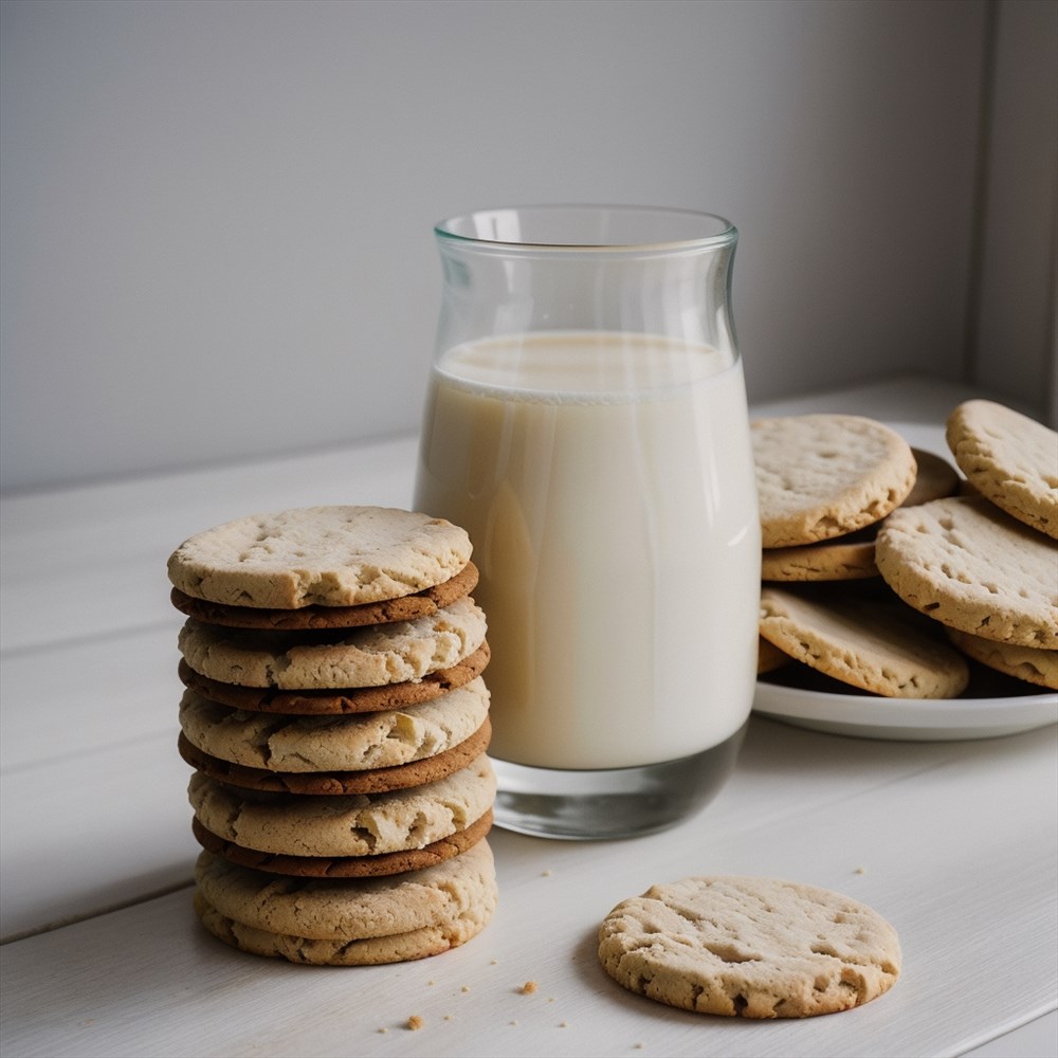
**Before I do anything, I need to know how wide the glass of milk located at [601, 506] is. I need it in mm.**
It measures about 74 millimeters.

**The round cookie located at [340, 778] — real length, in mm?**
59 millimeters, roughly.

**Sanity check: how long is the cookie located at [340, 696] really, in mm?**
Roughly 58 millimeters at its longest.

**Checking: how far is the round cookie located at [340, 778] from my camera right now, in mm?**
412 millimeters.

